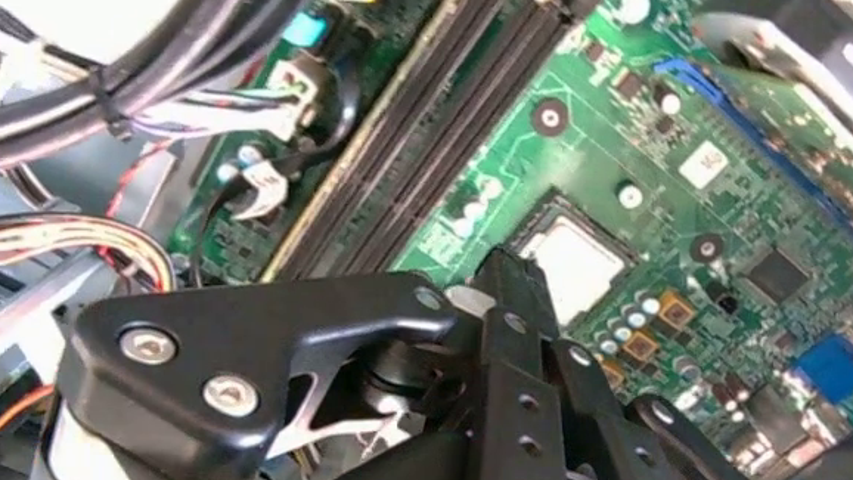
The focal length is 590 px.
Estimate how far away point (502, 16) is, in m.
0.167
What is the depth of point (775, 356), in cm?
23.2
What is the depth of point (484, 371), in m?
0.096
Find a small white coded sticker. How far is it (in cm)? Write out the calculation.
Location: (706, 163)
Edges: (688, 180), (719, 149)
Apparent size = √((719 - 688)² + (180 - 149)²) = 44 px
True size ≈ 1.4 cm
Distance from the camera = focal length · true size / apparent size = 590 · 1.4 / 44 = 18.8 cm
